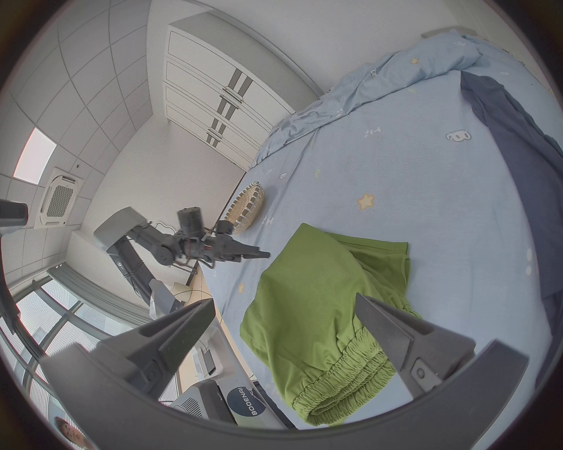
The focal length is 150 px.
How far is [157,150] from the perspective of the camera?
2.636 m

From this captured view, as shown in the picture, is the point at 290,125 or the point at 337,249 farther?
the point at 290,125

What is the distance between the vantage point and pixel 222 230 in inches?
13.46

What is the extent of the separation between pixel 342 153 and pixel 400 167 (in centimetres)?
20.1

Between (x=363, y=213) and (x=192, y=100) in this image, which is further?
(x=192, y=100)

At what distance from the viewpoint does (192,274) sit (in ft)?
10.582

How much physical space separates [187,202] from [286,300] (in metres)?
3.640

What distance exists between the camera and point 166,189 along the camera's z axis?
9.375ft

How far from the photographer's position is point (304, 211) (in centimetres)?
40.7

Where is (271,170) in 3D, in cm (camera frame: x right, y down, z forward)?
(-5.4, -30.9, 83.0)

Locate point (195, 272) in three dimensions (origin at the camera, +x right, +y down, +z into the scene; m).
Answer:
(-2.025, 1.103, 3.225)

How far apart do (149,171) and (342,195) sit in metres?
3.991

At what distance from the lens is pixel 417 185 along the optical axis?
0.198 meters

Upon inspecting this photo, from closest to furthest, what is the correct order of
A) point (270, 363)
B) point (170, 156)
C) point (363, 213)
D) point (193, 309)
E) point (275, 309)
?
point (193, 309)
point (270, 363)
point (275, 309)
point (363, 213)
point (170, 156)

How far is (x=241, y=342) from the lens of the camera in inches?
12.79

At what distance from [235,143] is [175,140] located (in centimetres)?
220.1

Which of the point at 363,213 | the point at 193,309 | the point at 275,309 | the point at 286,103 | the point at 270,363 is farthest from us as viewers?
the point at 286,103

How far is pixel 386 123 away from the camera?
31.4 centimetres

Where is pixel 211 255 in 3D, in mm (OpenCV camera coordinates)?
(-135, 58, 278)

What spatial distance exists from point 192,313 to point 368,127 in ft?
1.802

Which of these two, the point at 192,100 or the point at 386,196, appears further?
the point at 192,100

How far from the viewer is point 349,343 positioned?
0.136 m

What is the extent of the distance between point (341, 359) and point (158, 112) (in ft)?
15.044
